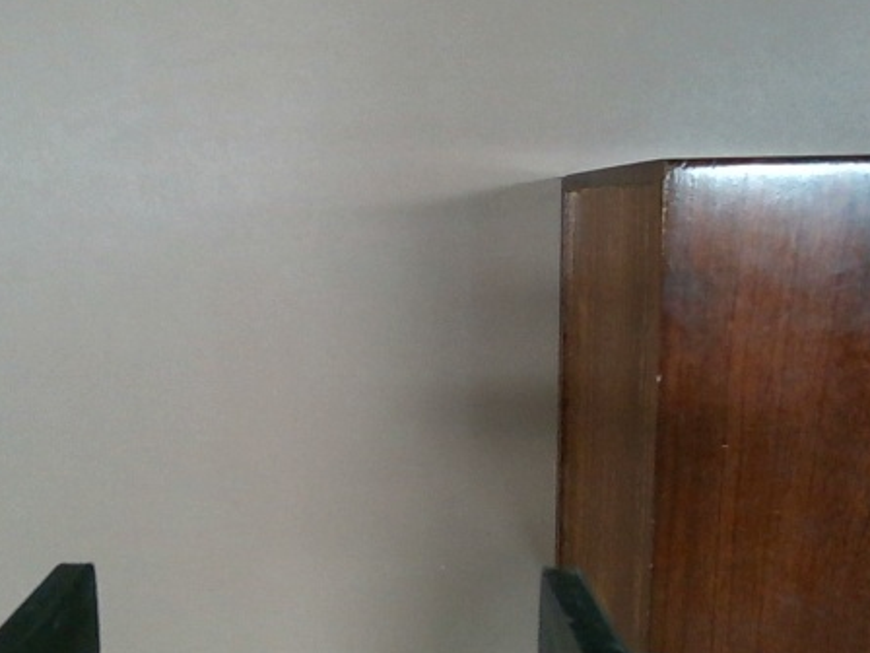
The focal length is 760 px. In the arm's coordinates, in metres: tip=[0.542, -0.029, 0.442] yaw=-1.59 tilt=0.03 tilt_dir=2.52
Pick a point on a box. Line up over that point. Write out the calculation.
Box: at (789, 453)
Where the gripper would land: (361, 338)
Gap right in the picture ≈ 0.234 m
Gap up in the picture ≈ -0.038 m
Picture right, in the arm's axes = (cos(yaw), sin(yaw)) = (cos(-1.59), sin(-1.59)) = (-0.019, -1.000)
Picture up, in the arm's axes = (-sin(yaw), cos(yaw)) = (1.000, -0.019)
Move = gap right × picture right + gap up × picture up = 0.234 × (-0.019, -1.000) + (-0.038) × (1.000, -0.019) = (-0.042, -0.233) m
New position = tip + move = (0.542, -0.029) + (-0.042, -0.233) = (0.500, -0.262) m
Length of the move = √((-0.042)² + (-0.233)²) = 0.237 m
Lined up already (within 0.02 m)? 0.237 ≥ 0.02, so no
